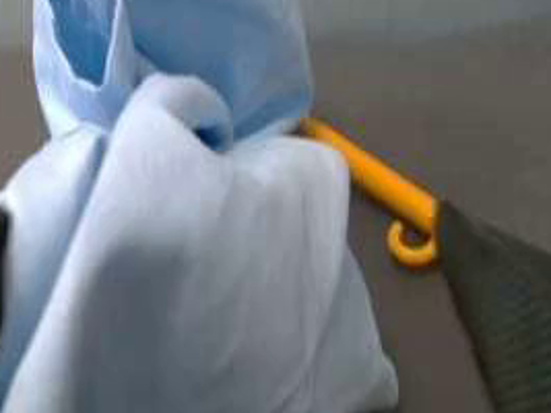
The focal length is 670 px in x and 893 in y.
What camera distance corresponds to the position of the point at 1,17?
50.6 cm

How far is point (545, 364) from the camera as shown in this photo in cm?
11.2

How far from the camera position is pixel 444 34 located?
0.463m

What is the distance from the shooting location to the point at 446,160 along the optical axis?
0.352 m

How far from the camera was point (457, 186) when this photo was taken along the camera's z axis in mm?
335

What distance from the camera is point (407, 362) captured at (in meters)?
0.259

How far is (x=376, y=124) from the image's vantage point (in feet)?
1.237

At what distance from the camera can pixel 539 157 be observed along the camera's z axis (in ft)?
1.153

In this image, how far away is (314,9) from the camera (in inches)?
18.48
